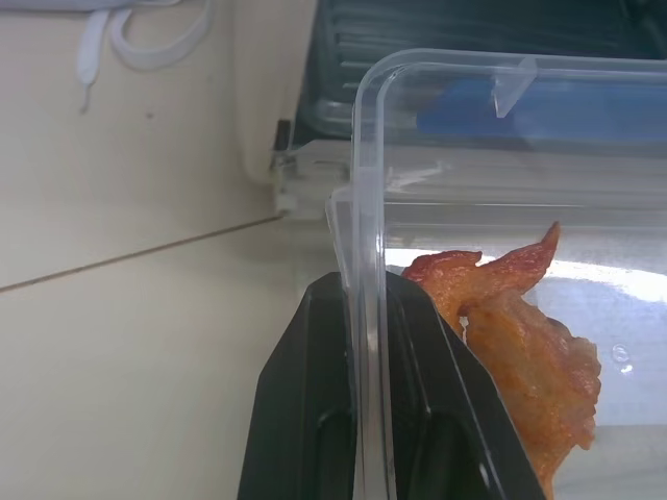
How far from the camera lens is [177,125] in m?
0.225

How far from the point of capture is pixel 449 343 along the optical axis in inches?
2.69

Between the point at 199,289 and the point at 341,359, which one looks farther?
the point at 199,289

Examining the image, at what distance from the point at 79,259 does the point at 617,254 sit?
0.751 ft

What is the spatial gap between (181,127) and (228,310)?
0.109 m

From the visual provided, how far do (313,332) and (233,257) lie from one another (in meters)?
0.133

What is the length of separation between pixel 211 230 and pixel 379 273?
13.6cm

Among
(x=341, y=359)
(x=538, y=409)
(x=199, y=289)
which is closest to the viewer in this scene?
(x=341, y=359)

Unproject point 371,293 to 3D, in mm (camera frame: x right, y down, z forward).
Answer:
(8, 8, 81)

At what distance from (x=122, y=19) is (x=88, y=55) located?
0.113 feet

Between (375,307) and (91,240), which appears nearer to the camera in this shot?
(375,307)

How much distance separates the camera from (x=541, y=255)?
0.129m

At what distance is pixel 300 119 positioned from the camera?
180mm

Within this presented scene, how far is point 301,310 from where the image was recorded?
0.076 meters

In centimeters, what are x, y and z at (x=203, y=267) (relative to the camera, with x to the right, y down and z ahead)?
(-6.0, 0.7, 19.2)

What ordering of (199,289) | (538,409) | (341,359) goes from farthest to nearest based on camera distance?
(199,289) > (538,409) > (341,359)

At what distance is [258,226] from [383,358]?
0.140 metres

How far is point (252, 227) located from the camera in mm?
202

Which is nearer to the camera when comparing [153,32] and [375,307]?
[375,307]

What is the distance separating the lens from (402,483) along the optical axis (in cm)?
6.5

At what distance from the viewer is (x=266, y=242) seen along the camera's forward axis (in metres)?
0.199

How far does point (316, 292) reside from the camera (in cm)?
7.9

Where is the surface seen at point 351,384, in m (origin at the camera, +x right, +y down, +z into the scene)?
(0.003, 0.020, 0.060)
